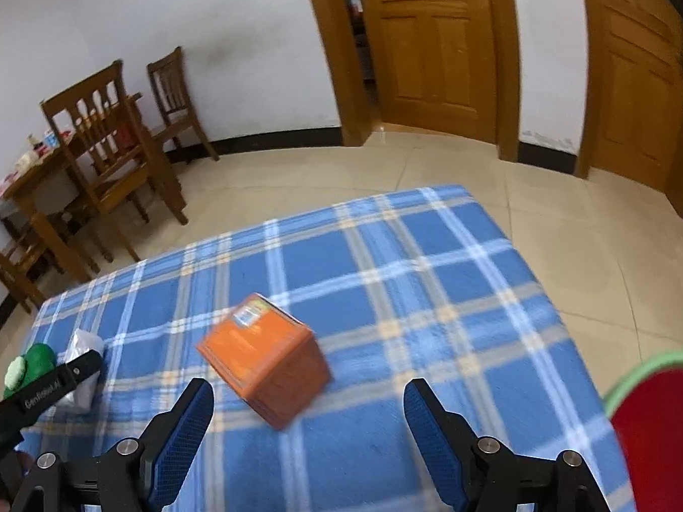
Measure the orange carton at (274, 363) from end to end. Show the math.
True span ≈ 6.5 cm
Edge pixels: (227, 314), (312, 402)
Span in the image = √((312 − 227)² + (402 − 314)²) = 122 px
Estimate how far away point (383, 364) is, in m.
0.173
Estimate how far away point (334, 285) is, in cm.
22.1
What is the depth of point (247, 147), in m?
1.953
